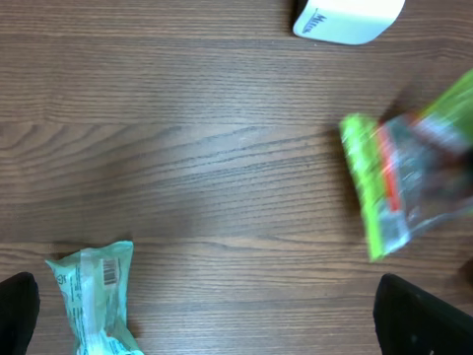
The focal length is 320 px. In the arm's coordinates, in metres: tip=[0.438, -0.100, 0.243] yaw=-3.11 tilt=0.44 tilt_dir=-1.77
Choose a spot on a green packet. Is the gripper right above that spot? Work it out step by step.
Green packet: pixel (90, 271)
Spot straight below the gripper: (176, 203)
Offset right in the picture ≈ -0.083 m
Offset up in the picture ≈ -0.063 m
Picture right, in the arm's axes = (cos(yaw), sin(yaw)) = (cos(-3.11), sin(-3.11)) = (-1.000, -0.032)
Picture up, in the arm's axes = (-sin(yaw), cos(yaw)) = (0.032, -1.000)
Move = offset right × picture right + offset up × picture up = -0.083 × (-1.000, -0.032) + (-0.063) × (0.032, -1.000) = (0.081, 0.066) m
Target = tip + move = (0.438, -0.100) + (0.081, 0.066) = (0.519, -0.034) m
Distance to move = √(0.081² + 0.066²) = 0.104 m
Lined up (within 0.02 m)? 0.104 ≥ 0.02, so no
